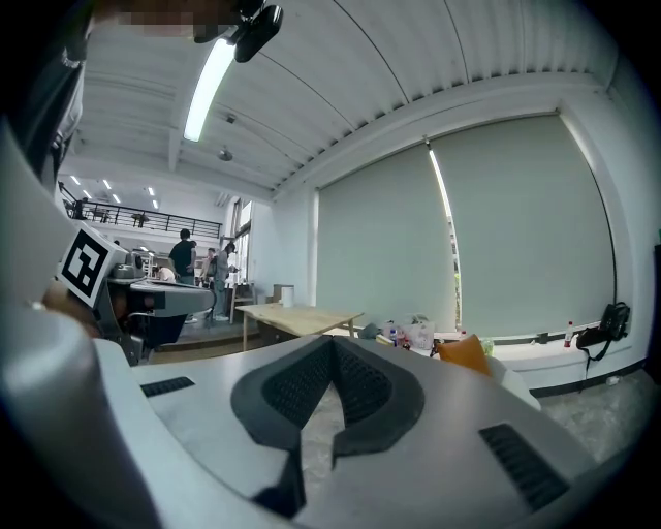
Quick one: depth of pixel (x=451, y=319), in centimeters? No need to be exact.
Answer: Maybe 122 cm.
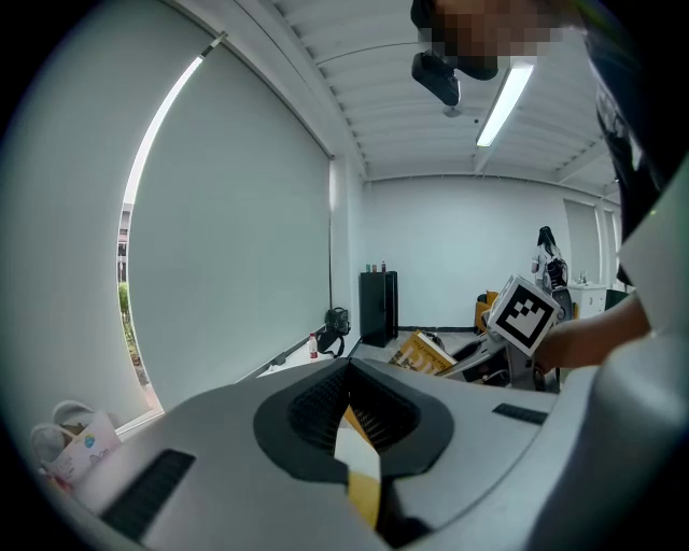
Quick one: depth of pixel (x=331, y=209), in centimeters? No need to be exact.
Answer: Maybe 185 cm.
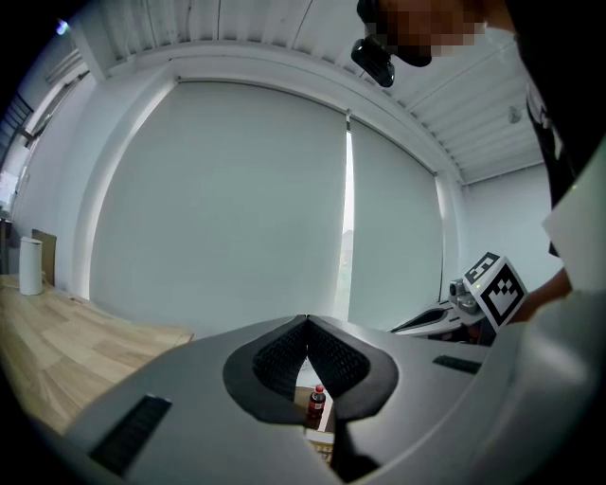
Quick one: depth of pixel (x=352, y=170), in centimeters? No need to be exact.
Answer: Maybe 107 cm.
